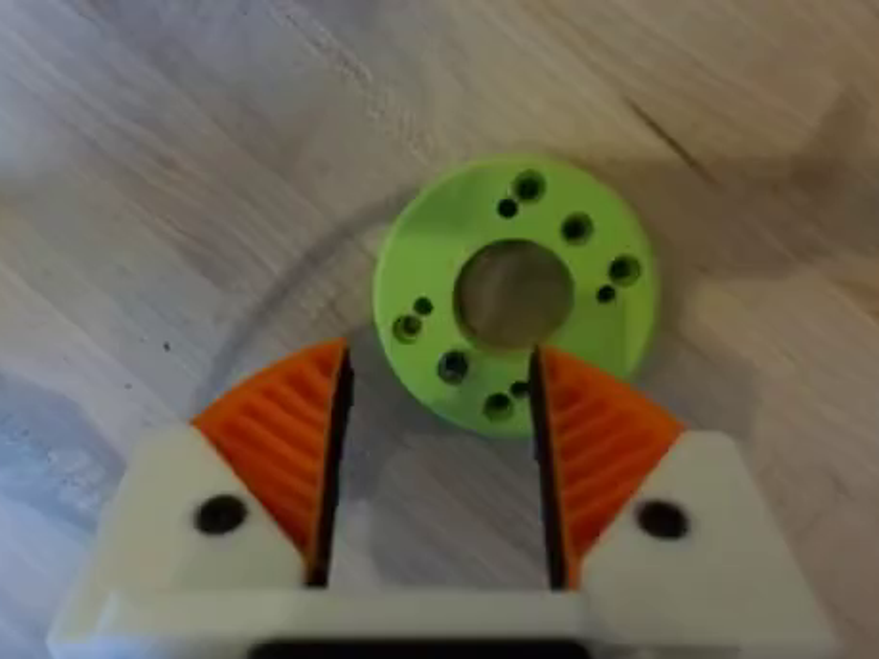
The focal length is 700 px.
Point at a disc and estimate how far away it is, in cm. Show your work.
Pixel: (516, 261)
Edges: (390, 359), (636, 220)
Apparent size = √((636 - 390)² + (359 - 220)²) = 283 px
Physical size ≈ 8.8 cm
Depth = focal length × physical size / apparent size = 700 × 8.8 / 283 = 21.8 cm
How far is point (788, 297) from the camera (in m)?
0.23
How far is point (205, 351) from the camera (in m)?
0.25
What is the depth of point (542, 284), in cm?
23.2
